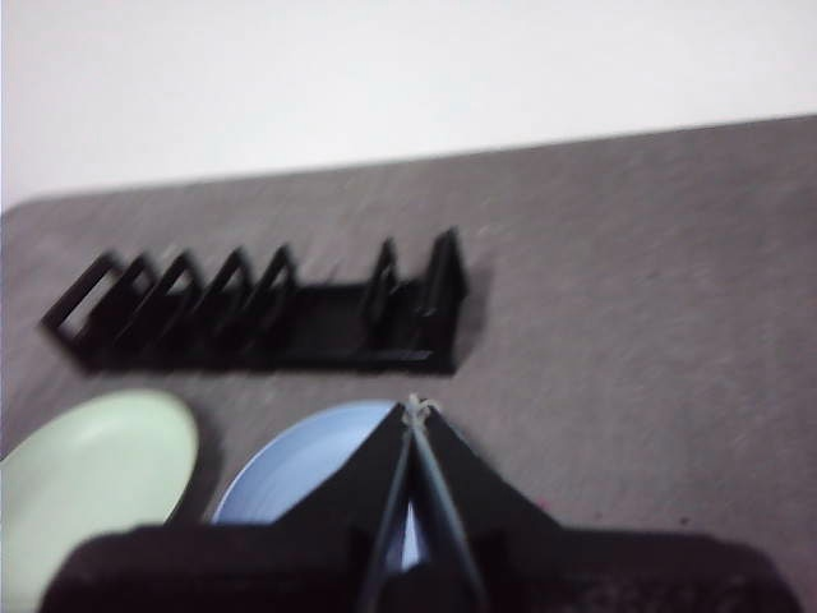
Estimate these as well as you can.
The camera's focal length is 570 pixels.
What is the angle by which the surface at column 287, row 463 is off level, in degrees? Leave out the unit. 52
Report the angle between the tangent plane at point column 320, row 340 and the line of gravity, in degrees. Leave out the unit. 88
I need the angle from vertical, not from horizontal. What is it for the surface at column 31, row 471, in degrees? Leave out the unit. 58
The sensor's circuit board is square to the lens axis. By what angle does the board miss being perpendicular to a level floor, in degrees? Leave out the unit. 41
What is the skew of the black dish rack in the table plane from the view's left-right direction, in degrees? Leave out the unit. 12
